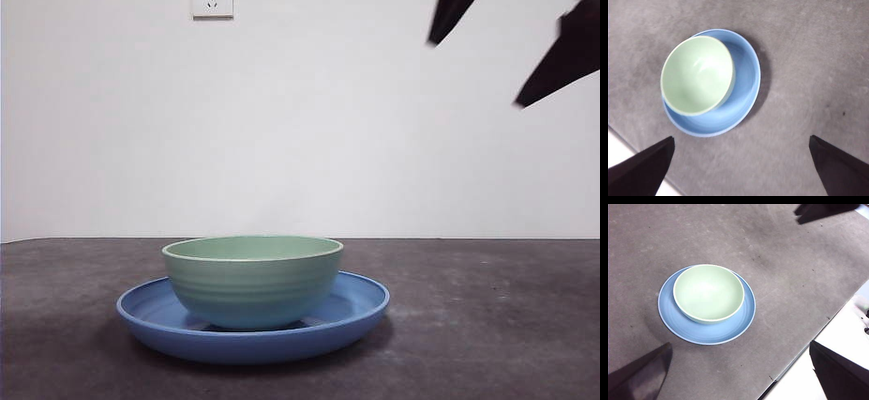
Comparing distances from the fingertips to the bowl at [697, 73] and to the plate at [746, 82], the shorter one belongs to the plate.
